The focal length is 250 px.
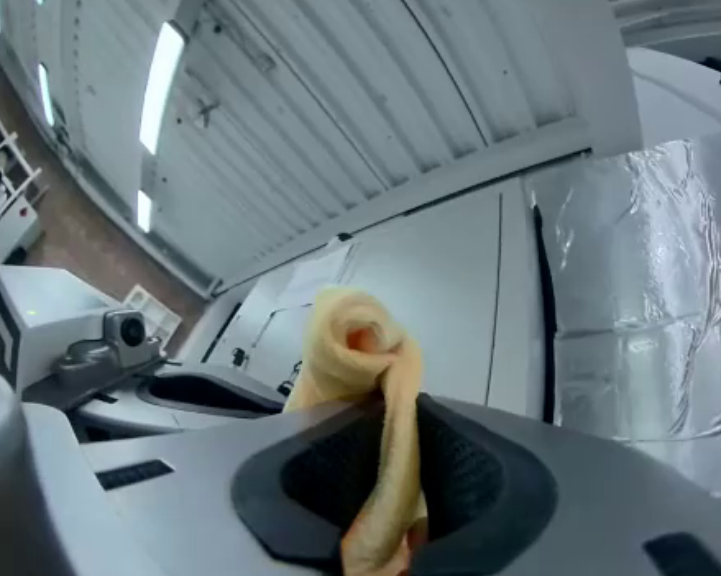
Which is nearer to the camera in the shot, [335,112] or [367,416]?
[367,416]

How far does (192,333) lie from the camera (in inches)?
175.85

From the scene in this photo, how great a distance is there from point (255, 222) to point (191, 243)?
2131 millimetres

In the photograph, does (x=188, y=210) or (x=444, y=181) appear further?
(x=188, y=210)

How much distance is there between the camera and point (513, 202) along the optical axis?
274 millimetres

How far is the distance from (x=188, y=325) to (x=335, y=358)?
5.667m

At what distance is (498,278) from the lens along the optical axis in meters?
0.230

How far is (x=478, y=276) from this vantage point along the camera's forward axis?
0.815 ft

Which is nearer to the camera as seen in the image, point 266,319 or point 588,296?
point 588,296

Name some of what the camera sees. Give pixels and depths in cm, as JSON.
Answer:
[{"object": "cloth", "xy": [399, 437], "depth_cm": 9.8}]

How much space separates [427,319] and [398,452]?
183mm

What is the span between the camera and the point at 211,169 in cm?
217.5

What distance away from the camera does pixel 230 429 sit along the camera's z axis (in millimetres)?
70

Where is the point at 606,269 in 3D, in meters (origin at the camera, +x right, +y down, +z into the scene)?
(0.284, -0.017, 0.206)

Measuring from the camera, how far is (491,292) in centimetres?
22.5

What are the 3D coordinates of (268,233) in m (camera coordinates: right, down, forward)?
(-1.042, -0.595, 2.727)

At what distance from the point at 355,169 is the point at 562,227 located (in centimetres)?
156.5

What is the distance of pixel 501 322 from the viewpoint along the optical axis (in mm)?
199
